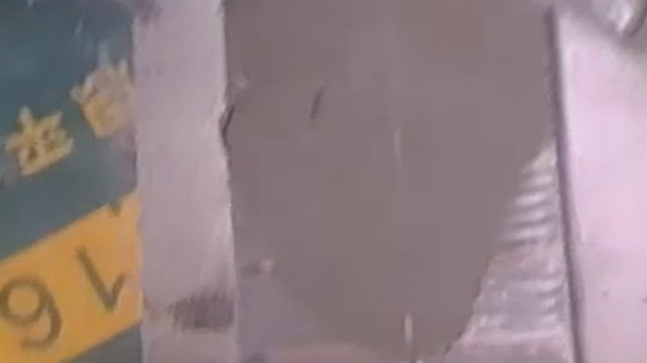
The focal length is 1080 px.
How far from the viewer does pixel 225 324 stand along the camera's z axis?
60.2 cm

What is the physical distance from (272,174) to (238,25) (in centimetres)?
8.7

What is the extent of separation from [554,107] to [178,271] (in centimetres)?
23.2

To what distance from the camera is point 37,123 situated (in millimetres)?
628

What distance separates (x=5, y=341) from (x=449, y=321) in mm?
247

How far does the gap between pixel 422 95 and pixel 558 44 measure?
85 mm

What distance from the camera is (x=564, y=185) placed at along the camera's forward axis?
615 millimetres

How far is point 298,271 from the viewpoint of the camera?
599 millimetres

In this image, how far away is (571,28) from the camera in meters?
0.61

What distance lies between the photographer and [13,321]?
0.61m

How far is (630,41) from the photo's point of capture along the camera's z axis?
601 mm

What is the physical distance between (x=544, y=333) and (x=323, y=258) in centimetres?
12.9

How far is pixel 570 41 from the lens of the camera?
612 millimetres

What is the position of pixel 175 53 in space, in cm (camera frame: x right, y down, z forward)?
(-8.4, -7.3, 62.3)

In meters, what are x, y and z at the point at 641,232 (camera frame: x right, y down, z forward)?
(0.183, 0.029, 0.611)

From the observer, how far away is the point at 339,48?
607 mm

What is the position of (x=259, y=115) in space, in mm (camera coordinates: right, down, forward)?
(-36, -37, 609)

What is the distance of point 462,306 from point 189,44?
0.21m
